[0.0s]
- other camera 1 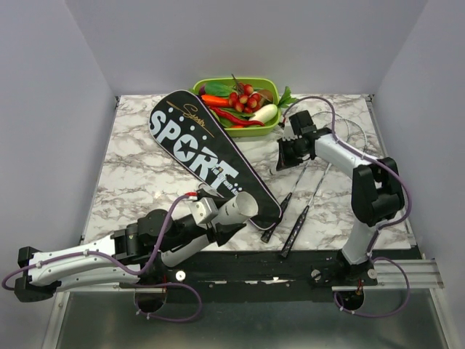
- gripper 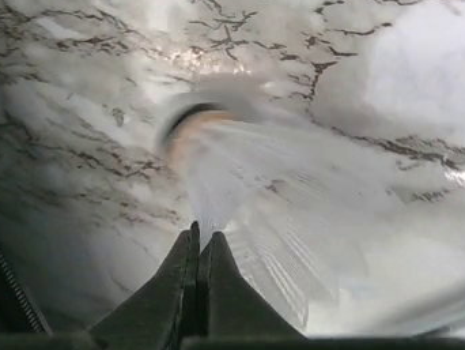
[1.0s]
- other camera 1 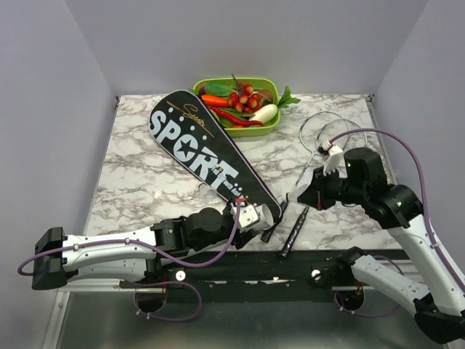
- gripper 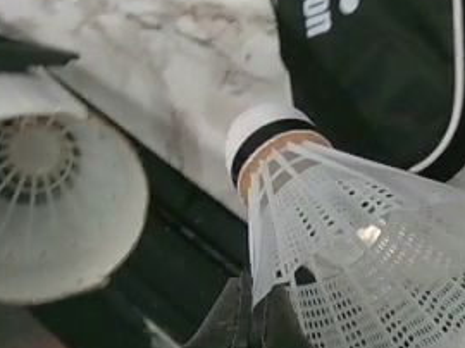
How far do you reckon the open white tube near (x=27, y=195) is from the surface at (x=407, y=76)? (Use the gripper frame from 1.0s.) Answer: About 17.7 centimetres, straight-line.
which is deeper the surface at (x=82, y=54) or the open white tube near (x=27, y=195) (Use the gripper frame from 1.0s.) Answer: the surface at (x=82, y=54)
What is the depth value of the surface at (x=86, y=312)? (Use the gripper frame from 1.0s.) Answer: Approximately 48.3 centimetres.
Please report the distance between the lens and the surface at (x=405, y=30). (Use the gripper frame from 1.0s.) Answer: Approximately 31.3 centimetres.
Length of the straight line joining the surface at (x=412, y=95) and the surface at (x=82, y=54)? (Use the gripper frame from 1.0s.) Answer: 26.5 centimetres or so.
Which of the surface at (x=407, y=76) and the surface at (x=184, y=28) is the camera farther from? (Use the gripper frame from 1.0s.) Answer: The surface at (x=184, y=28) is the farther one.
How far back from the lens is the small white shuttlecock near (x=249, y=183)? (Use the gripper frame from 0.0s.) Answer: Close to 19.2 centimetres.
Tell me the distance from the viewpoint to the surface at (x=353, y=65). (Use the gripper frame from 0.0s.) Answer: Looks like 16.7 centimetres.
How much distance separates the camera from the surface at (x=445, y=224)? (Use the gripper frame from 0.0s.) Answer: It's about 17.9 centimetres away.
